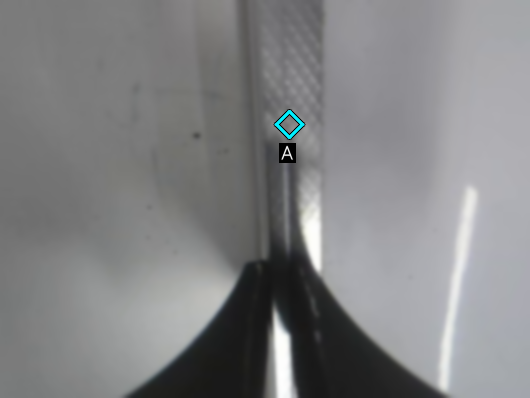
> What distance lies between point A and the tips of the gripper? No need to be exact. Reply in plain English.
The Euclidean distance from the gripper fingertips to point A is 0.05 m.
